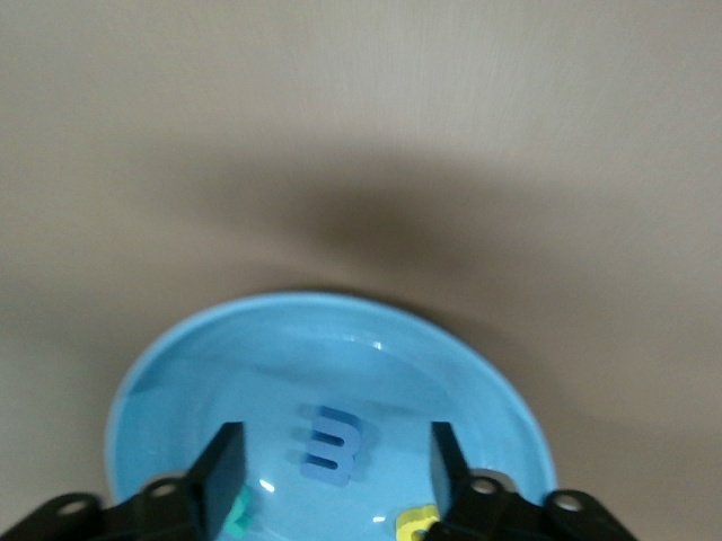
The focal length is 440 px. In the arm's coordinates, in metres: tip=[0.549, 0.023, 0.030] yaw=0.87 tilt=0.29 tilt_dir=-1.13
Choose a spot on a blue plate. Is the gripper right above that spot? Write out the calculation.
Blue plate: pixel (336, 382)
Going straight down, the gripper lands at: (349, 391)
Error right in the picture ≈ -0.006 m
Error up in the picture ≈ 0.004 m
Picture right, in the arm's axes = (cos(yaw), sin(yaw)) = (cos(0.87), sin(0.87)) = (0.645, 0.764)
Picture up, in the arm's axes = (-sin(yaw), cos(yaw)) = (-0.764, 0.645)
Move = error right × picture right + error up × picture up = -0.006 × (0.645, 0.764) + 0.004 × (-0.764, 0.645) = (-0.007, -0.002) m
Goal = tip + move = (0.549, 0.023) + (-0.007, -0.002) = (0.542, 0.021) m
Length of the move = √((-0.007)² + (-0.002)²) = 0.007 m
Lined up (within 0.02 m)? 0.007 < 0.02, so yes
